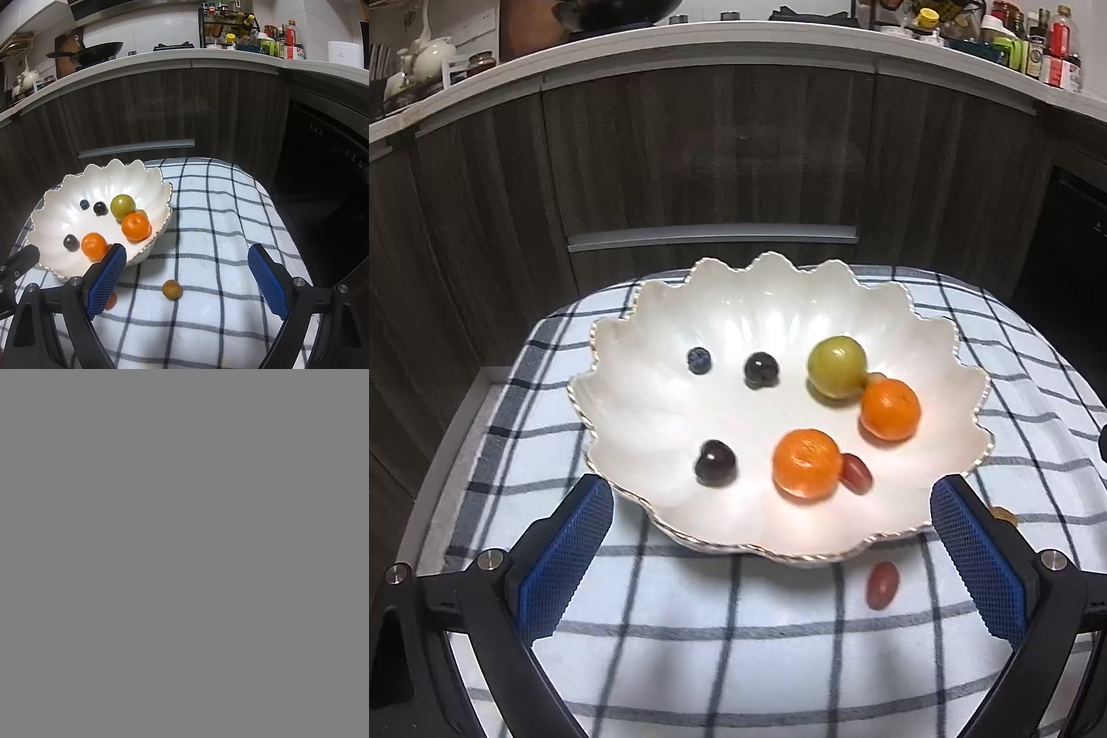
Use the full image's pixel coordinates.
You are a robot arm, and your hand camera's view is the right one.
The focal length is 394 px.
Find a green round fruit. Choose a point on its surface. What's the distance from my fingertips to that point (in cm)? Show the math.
Where the fingertips would meet: at (770, 469), depth ≈ 13.1 cm
Green round fruit: at (836, 366), depth ≈ 29.0 cm
Forward = object depth - fingertip depth = 29.0 - 13.1 = 15.9 cm
Right of the fingertips ≈ 4.9 cm
Down from the fingertips ≈ -3.5 cm
Total distance = √(forward² + right² + down²) = √(15.9² + 4.9² + (-3.5)²) = 17.0 cm
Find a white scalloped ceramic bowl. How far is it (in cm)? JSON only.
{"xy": [711, 309], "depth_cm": 35.4}
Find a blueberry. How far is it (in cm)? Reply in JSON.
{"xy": [699, 359], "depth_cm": 32.8}
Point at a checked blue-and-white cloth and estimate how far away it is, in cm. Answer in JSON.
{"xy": [776, 654], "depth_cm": 17.5}
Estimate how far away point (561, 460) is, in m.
0.262
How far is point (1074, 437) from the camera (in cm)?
26.6
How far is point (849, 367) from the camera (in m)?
0.290
